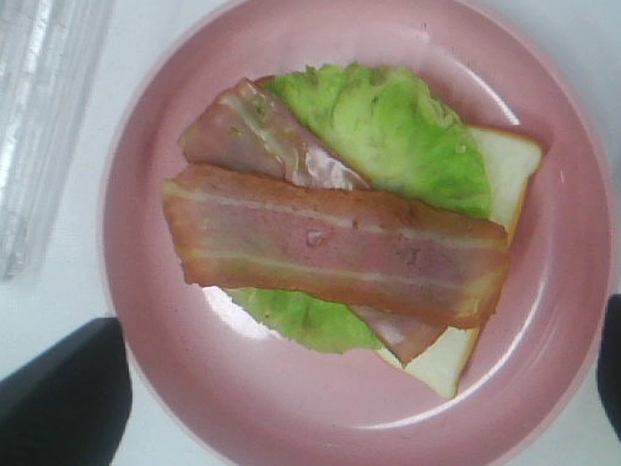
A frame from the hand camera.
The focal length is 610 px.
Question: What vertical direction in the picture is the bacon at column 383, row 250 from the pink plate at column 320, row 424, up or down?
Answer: up

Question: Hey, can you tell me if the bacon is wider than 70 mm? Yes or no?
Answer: No.

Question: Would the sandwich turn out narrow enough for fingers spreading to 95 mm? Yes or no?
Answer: No.

